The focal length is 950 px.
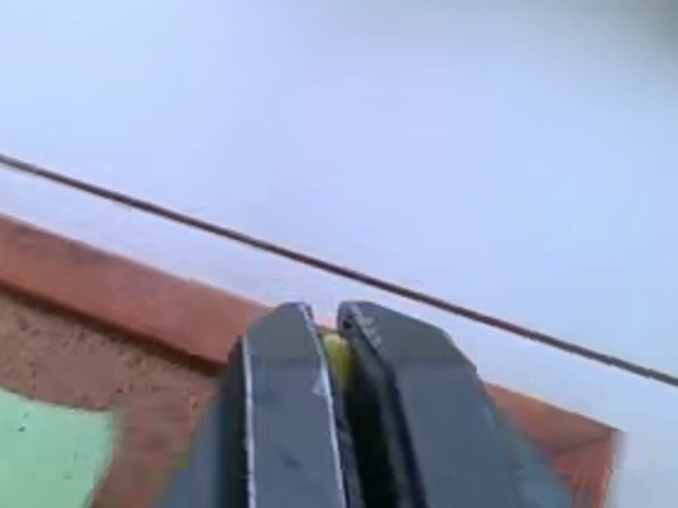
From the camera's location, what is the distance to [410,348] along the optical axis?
83 mm

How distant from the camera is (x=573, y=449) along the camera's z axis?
0.20 metres

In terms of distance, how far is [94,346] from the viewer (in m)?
0.20

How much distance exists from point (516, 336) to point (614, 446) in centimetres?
3.3

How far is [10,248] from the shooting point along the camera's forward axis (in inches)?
8.28

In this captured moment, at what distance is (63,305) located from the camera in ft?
0.67

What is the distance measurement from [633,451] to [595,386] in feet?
0.05

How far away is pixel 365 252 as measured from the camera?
0.23 meters

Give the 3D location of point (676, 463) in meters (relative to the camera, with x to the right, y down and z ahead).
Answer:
(0.067, 0.042, 0.200)

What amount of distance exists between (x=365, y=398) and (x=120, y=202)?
16.2 cm

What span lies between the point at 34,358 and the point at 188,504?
0.463 ft

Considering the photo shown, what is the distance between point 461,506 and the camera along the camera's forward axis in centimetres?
6.6

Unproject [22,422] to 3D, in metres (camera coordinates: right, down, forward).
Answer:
(-0.064, 0.034, 0.183)

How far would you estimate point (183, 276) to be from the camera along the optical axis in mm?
217

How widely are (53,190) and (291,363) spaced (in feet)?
0.54

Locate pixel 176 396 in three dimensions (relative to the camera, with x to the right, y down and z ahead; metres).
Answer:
(-0.034, 0.030, 0.194)

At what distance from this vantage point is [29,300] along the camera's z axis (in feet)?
0.67
